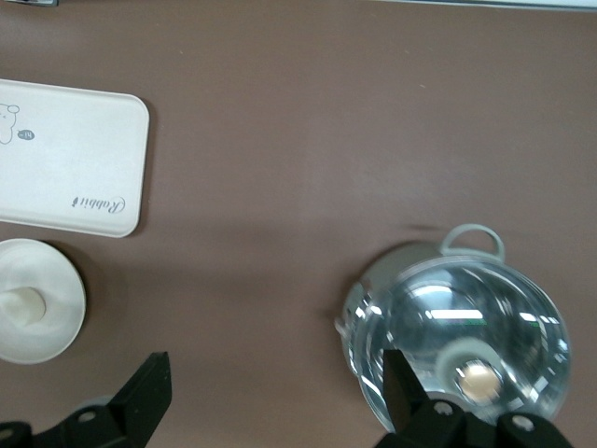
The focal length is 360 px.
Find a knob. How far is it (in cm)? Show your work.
Position in the image: (478, 377)
Opposite edges: (467, 362), (491, 401)
Apparent size = sqrt((491 - 467)^2 + (401 - 362)^2) = 46 px
True size ≈ 4.5 cm
Depth = focal length * true size / apparent size = 360 * 4.5 / 46 = 35.2 cm
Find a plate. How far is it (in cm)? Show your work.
Position in the image: (51, 280)
Opposite edges: (43, 243), (43, 361)
Apparent size = 361 - 243 = 118 px
True size ≈ 18.8 cm
Depth = focal length * true size / apparent size = 360 * 18.8 / 118 = 57.4 cm
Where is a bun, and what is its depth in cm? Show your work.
Position in the image: (23, 306)
Opposite edges: (15, 289), (33, 322)
Apparent size = sqrt((33 - 15)^2 + (322 - 289)^2) = 38 px
True size ≈ 5.8 cm
Depth = focal length * true size / apparent size = 360 * 5.8 / 38 = 54.9 cm
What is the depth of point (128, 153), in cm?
55.8
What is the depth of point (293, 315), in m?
0.561
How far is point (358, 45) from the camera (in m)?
0.529
